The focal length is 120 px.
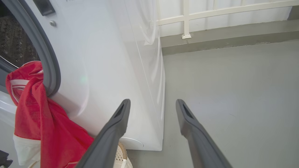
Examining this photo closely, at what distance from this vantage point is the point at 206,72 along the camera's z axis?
0.65 m

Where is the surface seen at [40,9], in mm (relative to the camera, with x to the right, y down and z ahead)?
(-141, -97, 140)

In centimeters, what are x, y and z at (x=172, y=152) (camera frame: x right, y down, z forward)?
(8.3, 23.8, 38.5)

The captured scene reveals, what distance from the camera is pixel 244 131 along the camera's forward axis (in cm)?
38.1

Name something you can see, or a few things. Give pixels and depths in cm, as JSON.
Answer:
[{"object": "white rail", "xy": [187, 18], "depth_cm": 77.2}, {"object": "hanging clothes", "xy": [42, 121], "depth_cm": 22.6}]

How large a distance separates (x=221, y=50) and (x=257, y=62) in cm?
22.1

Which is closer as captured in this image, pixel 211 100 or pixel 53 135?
pixel 53 135

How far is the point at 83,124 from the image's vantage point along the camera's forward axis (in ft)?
1.01

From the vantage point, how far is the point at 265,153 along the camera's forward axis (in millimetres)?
318

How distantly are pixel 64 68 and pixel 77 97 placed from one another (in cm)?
7.6

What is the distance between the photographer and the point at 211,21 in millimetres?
852

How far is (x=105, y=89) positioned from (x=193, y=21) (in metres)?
0.93

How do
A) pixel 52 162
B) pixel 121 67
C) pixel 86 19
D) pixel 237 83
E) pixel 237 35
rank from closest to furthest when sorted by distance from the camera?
pixel 86 19, pixel 121 67, pixel 52 162, pixel 237 83, pixel 237 35

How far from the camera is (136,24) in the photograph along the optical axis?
187 millimetres

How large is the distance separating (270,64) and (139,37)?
2.558 feet

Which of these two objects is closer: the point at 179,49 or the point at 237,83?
the point at 237,83

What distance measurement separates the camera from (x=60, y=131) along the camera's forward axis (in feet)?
0.86

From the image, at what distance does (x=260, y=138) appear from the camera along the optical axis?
1.156 ft
